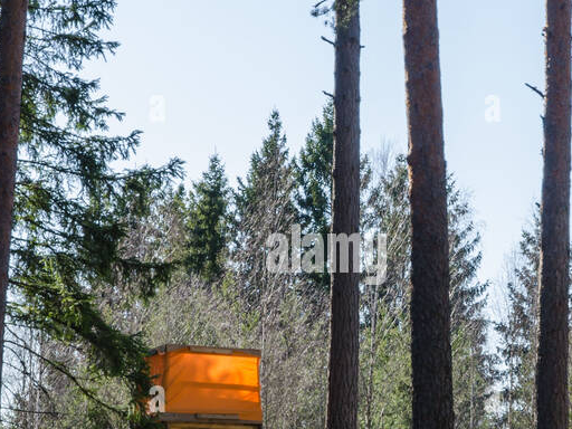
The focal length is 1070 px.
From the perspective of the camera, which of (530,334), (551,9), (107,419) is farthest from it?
(530,334)

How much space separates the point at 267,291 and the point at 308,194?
12.6m

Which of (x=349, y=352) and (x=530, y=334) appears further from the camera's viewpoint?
(x=530, y=334)

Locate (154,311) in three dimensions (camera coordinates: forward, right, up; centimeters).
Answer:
(2789, -341, -253)

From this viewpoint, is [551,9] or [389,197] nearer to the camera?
[551,9]

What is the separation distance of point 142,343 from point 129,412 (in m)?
0.84

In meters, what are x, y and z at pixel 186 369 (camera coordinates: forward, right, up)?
(14.23, -1.34, -2.07)

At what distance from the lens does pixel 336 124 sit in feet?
45.9

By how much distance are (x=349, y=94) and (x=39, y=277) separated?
459cm

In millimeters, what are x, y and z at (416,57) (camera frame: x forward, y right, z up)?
(8458, 1020, 1219)

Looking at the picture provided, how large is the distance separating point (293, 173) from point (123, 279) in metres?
26.0

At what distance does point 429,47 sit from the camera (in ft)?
27.8

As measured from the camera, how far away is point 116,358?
39.4 feet

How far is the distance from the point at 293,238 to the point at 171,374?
2301 cm

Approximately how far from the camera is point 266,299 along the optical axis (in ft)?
95.4

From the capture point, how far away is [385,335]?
31234 mm

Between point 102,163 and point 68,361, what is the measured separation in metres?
11.9

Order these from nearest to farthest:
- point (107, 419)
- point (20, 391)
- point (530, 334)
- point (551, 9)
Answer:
point (551, 9), point (107, 419), point (20, 391), point (530, 334)

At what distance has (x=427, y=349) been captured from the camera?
308 inches

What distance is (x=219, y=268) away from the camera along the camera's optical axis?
40817 millimetres

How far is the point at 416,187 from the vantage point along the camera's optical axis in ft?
26.8

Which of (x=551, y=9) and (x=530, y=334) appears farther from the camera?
(x=530, y=334)

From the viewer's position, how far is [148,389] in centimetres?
1264
